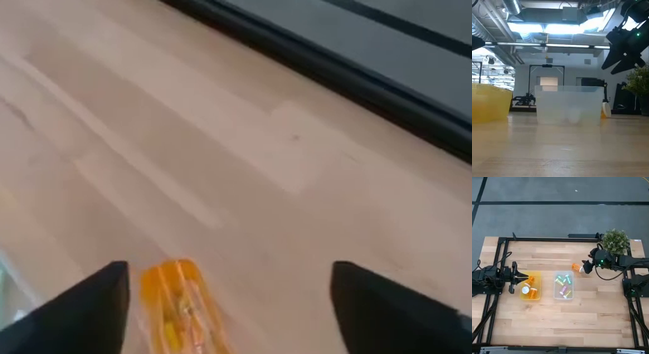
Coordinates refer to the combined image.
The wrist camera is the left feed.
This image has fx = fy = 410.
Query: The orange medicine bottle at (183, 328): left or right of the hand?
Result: Left
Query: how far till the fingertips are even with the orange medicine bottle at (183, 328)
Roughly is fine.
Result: ~8 centimetres
